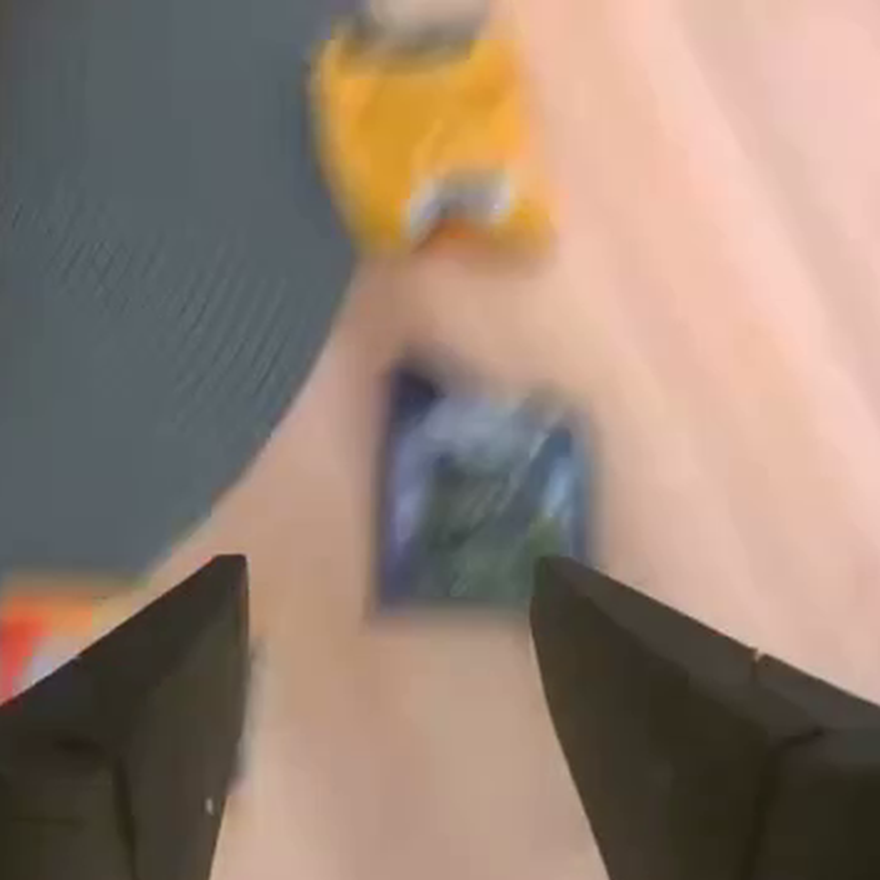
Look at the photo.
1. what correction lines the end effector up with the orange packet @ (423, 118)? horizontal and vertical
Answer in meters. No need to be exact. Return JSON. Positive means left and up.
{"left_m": -0.02, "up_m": 0.06}
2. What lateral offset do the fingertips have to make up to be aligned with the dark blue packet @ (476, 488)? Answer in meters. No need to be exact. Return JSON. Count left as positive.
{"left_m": -0.03}
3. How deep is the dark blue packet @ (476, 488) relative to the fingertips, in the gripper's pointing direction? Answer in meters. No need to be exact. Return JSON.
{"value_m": 0.12}
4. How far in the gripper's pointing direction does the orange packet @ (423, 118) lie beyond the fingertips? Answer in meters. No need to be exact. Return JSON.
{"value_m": 0.16}
